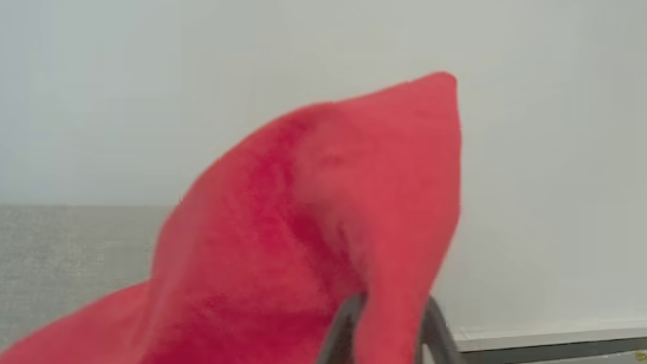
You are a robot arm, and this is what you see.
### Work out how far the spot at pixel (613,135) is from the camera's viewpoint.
24.9 inches

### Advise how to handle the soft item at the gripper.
Grip it firmly near an edge and move slowly so it doesn't slip or snag.

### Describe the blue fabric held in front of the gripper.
The fabric is red, not blue.

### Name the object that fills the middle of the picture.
A red cloth

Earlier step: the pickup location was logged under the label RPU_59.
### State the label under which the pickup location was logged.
The pickup location was logged under the label RPU_59.

